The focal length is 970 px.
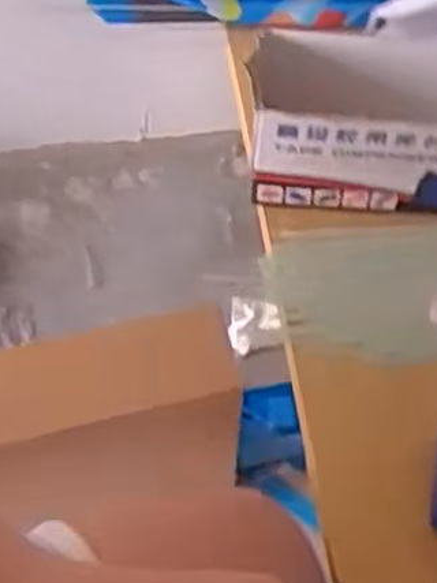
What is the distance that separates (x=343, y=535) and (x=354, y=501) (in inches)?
0.87

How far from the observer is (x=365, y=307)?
2.158ft

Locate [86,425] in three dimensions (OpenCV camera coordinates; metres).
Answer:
(-0.104, 0.105, 0.792)

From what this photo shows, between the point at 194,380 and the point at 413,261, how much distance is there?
0.216m

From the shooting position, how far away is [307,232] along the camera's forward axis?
684 mm

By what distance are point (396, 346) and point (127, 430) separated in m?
0.250

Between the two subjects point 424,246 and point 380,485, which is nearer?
point 380,485

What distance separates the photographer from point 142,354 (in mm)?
793

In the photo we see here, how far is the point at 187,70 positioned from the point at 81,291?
0.301 meters

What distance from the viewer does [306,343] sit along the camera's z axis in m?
0.650

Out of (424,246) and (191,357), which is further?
(191,357)

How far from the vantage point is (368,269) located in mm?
669

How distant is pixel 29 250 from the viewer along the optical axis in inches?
49.25

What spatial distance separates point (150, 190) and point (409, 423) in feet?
2.532

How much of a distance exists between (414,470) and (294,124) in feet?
0.751

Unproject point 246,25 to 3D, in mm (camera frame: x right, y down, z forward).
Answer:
(23, -219, 778)

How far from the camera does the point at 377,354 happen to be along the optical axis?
2.126 ft

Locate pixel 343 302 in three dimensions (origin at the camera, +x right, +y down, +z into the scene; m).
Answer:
(0.085, 0.007, 0.659)

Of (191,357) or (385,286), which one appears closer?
(385,286)

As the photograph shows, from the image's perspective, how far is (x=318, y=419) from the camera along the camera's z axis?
2.049 feet

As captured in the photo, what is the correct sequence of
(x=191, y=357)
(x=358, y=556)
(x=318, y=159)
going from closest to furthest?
1. (x=358, y=556)
2. (x=318, y=159)
3. (x=191, y=357)

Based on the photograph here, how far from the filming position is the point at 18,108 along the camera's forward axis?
1129mm

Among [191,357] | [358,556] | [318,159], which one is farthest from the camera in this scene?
[191,357]
